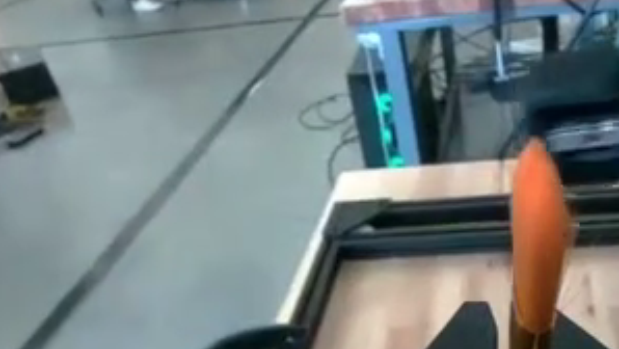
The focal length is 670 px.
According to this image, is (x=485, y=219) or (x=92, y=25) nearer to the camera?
(x=485, y=219)

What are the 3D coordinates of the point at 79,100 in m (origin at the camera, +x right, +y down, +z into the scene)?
(-1.310, -0.420, 4.362)

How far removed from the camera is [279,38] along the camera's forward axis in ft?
15.65

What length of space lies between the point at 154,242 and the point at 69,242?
1.222 ft

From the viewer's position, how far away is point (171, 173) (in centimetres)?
315.9

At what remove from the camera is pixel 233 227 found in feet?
8.46

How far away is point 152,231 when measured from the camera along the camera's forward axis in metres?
2.71

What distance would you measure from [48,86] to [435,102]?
277.6 centimetres

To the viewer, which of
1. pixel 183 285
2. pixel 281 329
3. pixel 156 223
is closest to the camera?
pixel 281 329

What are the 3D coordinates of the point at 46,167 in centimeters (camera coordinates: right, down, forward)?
(-121.6, -2.2, 352.8)

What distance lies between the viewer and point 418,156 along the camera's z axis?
1810 mm

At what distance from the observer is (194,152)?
129.85 inches

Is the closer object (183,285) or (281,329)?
(281,329)

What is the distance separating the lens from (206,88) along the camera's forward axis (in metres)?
4.11

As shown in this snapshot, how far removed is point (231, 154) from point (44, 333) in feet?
3.90

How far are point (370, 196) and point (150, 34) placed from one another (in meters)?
4.99

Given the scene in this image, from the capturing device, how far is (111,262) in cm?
256.7
